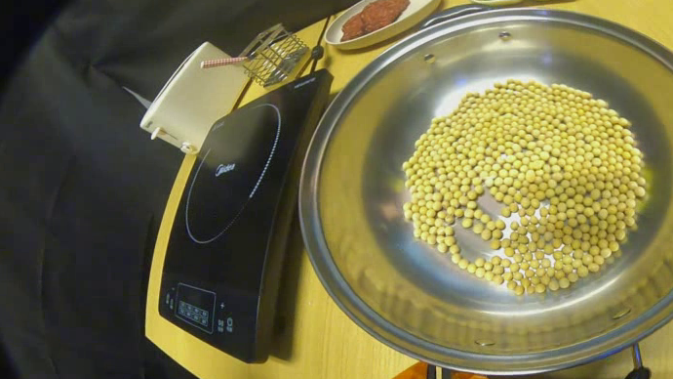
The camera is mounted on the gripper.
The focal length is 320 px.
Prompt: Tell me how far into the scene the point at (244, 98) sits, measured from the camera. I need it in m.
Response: Looks like 0.615 meters.

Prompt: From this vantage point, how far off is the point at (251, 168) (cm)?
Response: Depth: 33.8 centimeters.

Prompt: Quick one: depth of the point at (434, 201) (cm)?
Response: Roughly 21.0 centimeters.

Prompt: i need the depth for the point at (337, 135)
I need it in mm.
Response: It's roughly 239 millimeters from the lens.

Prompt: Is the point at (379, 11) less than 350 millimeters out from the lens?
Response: no

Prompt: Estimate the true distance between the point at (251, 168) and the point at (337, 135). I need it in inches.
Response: Looks like 5.4 inches.

